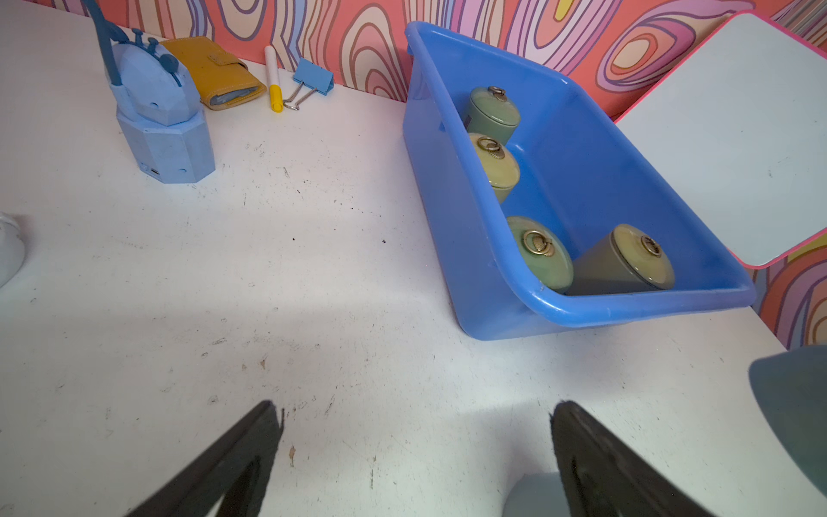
Compared with the yellow wallet at <228, 85>, the yellow canister at <498, 160> sits to the right in the photo.
camera-frame move from the yellow wallet at <228, 85> to the marker at <277, 103>: 4.5 cm right, 0.7 cm down and 2.7 cm forward
